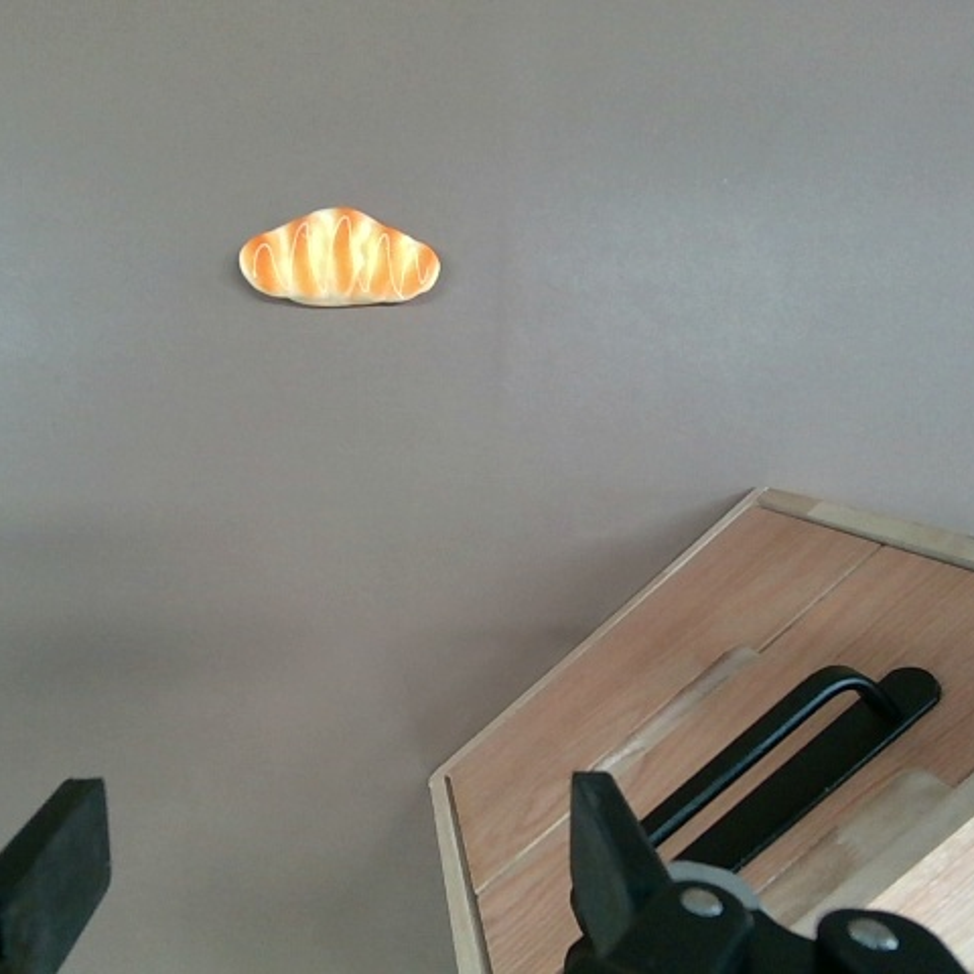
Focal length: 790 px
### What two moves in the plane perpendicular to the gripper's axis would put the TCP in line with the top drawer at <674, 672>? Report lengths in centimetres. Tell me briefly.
Shift 18.2 centimetres right and 10.1 centimetres down.

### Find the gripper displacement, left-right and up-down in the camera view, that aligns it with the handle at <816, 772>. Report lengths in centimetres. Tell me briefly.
You'd go 19.7 centimetres right and 9.4 centimetres down.

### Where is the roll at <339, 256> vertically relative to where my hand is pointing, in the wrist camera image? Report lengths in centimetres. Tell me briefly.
Around 14.8 centimetres up, I think.

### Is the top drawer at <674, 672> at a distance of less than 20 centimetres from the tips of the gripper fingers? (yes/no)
no

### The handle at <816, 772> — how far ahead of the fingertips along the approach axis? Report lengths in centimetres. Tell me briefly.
Around 16.1 centimetres to go.

